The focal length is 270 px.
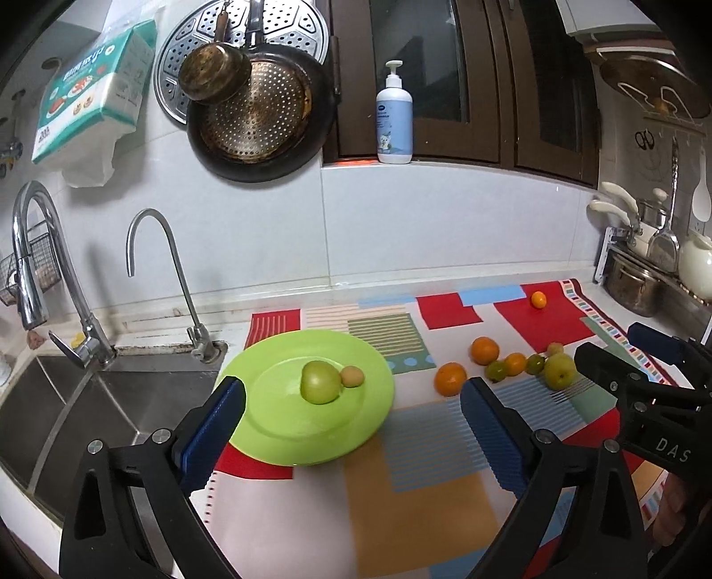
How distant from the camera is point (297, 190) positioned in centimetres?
39.4

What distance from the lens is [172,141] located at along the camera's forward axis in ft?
1.03

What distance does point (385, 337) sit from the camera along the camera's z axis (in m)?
0.41

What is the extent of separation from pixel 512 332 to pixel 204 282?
546mm

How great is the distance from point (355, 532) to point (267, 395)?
0.635 ft

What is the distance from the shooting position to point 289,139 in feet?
1.04

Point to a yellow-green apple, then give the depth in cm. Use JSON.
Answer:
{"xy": [560, 372], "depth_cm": 26.5}

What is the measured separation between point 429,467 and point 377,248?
34.8 cm

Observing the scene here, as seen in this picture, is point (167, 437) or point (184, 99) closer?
point (167, 437)

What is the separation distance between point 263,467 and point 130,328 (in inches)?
18.16

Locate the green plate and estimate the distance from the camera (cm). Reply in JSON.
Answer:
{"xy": [285, 428], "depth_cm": 26.9}

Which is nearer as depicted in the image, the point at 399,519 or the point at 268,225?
the point at 399,519

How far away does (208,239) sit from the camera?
16.12 inches

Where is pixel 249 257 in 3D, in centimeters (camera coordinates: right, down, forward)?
(-17.6, -7.6, 43.7)

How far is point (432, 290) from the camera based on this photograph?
0.49 metres

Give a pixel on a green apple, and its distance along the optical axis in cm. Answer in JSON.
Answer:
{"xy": [321, 382], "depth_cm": 29.1}

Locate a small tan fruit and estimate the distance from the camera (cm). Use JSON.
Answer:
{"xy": [352, 377], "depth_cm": 31.4}

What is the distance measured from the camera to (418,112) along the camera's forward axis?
41.2 cm

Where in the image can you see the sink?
(80, 401)

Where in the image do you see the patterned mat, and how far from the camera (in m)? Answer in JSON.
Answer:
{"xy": [426, 512], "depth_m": 0.182}

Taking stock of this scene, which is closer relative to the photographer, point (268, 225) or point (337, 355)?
point (337, 355)

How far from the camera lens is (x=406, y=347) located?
39.0cm

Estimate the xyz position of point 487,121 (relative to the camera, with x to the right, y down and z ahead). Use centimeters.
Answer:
(27.3, -36.8, 41.6)
